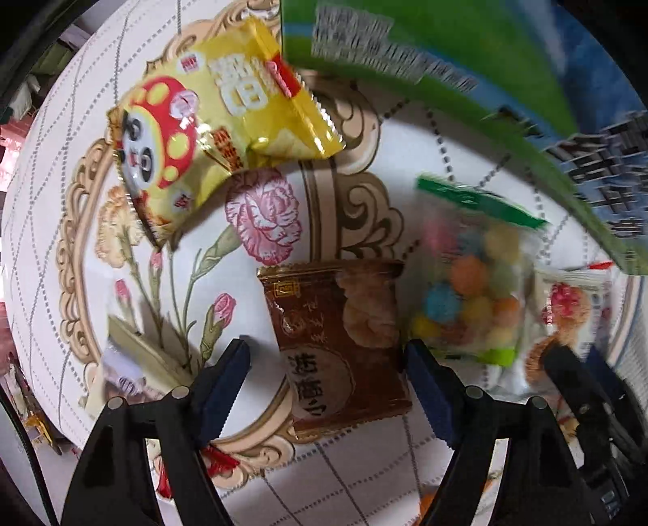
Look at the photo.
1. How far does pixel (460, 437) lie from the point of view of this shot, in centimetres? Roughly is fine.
About 5 centimetres
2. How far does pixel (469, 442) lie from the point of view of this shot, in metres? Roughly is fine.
About 0.05 metres
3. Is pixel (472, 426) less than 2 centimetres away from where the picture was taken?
No
